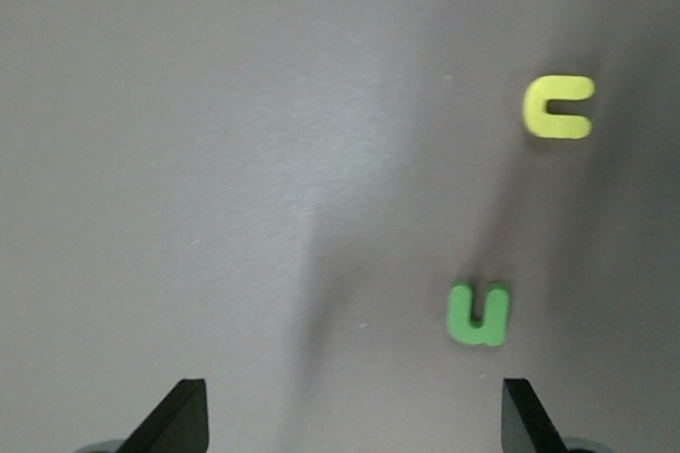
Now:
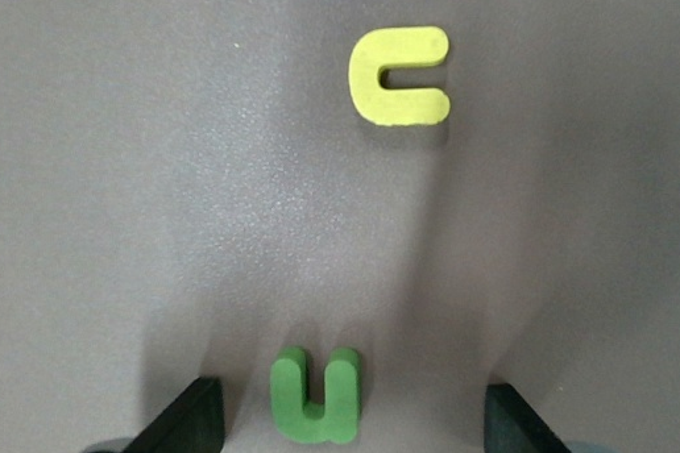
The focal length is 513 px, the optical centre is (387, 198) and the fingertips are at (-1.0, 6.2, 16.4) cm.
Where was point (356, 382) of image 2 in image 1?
[507, 305]
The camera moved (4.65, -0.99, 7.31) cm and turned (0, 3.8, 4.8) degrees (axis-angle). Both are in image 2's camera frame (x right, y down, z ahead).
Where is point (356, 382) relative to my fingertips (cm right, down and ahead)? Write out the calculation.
Same point in image 1: (507, 305)
Lens distortion: small
Corrected for the turn = (507, 305) rotated by (0, -3.8, -4.8) degrees = (480, 295)
Shift in x = 480 - 356 = 124 px
Pixels from centre = 480 - 387 = 93 px
Depth = (focal length * move right - pixels from centre * move ahead) / shift = (513 * 4.65 - 93 * 7.31) / 124 = (2385.45 - 679.83) / 124 = 1705.62 / 124 = 13.8 cm
Right of the camera = (x - centre x) * depth / focal length = (356 - 387) * 13.8 / 513 = -0.8 cm
Down from the camera = (y - centre y) * depth / focal length = (382 - 198) * 13.8 / 513 = 4.9 cm
Offset = (right, down, depth) - fingertips = (-0.8, 4.9, 13.8) - (-1.0, 6.2, 16.4) = (0.2, -1.3, -2.6) cm
If I closed now, would that point be between the fingertips? maybe
